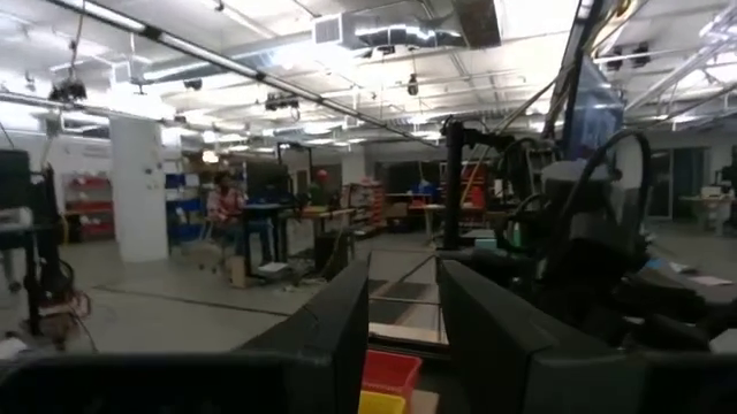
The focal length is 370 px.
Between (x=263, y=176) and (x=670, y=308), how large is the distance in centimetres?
395.7

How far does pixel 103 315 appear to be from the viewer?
10.494 ft

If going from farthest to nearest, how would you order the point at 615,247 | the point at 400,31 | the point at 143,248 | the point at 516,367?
the point at 143,248 > the point at 400,31 > the point at 615,247 > the point at 516,367

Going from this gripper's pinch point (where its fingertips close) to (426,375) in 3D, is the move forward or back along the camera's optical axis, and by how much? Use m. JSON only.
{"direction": "forward", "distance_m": 0.560}

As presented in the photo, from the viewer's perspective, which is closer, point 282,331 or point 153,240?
point 282,331

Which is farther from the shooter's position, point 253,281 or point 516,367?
point 253,281

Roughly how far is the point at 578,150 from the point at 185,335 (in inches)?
114.29

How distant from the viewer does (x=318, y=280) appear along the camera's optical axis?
4149 mm

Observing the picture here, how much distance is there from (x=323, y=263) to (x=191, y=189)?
2.431 m

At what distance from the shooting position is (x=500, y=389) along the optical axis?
0.068 metres

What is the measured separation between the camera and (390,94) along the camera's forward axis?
5.127 meters

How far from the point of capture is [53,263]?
263.7cm

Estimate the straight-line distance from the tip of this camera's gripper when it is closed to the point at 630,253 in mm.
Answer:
263

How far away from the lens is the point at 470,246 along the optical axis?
1145 millimetres

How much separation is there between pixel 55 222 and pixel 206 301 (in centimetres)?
138.0

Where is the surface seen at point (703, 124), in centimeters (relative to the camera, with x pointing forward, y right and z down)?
(431.4, 387.0, -100.2)

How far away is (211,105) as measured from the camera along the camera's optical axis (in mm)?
5196

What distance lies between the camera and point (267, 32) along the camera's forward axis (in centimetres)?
399.0

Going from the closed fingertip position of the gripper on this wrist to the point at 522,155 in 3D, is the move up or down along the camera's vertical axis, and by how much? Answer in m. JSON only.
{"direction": "up", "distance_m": 0.104}

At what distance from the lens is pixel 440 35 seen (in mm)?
3640

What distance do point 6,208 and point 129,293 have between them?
1.691 metres

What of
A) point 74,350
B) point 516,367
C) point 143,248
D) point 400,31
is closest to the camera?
point 516,367

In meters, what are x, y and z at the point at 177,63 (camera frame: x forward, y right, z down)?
(4.409, -2.310, -1.749)

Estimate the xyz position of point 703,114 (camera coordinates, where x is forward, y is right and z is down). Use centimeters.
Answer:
(431.7, 387.2, -112.4)

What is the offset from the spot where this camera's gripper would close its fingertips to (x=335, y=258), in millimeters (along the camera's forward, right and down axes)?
(4075, -415, 516)

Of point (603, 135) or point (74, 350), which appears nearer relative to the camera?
point (603, 135)

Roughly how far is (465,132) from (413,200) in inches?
165.03
